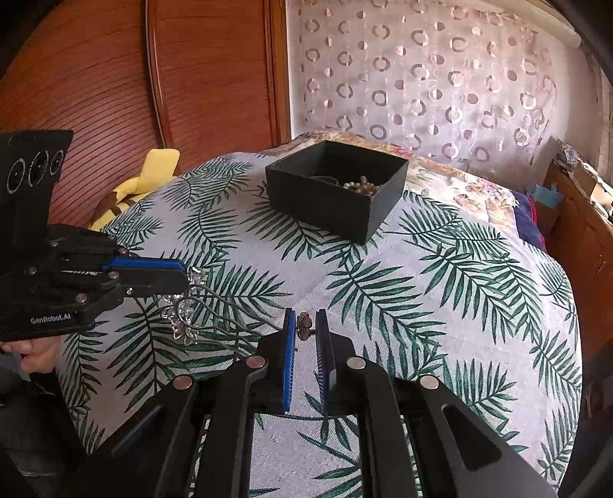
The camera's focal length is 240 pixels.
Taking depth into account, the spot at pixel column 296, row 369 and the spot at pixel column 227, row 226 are 18.4 cm apart.
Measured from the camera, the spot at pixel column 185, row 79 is 66.9 cm away.
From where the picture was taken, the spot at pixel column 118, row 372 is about 13.4 cm away.
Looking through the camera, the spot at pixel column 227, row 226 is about 26.6 cm away.
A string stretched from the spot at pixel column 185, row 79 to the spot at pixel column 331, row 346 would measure 109.2 cm.
